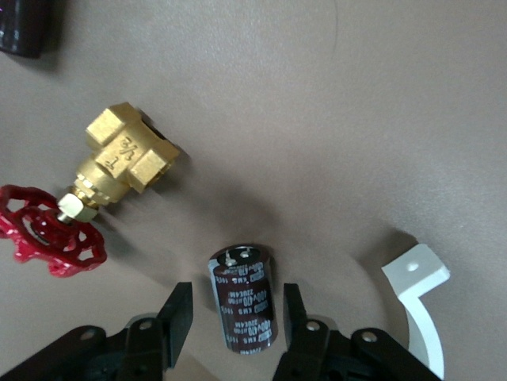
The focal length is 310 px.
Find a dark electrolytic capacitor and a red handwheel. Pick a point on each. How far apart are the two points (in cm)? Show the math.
Dark electrolytic capacitor: at (244, 297), depth: about 14.0 cm
Red handwheel: at (51, 232), depth: about 13.1 cm
Gap across the image: about 8.9 cm
Depth gap = 14.0 - 13.1 = 0.9 cm
Straight-line distance = sqrt(gap across the image^2 + depth gap^2) = sqrt(8.9^2 + 0.9^2) = 8.9 cm
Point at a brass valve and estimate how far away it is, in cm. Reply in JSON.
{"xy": [127, 163], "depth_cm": 13.1}
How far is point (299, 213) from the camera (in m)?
0.16
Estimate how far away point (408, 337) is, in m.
0.17
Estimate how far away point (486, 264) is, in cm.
16.1
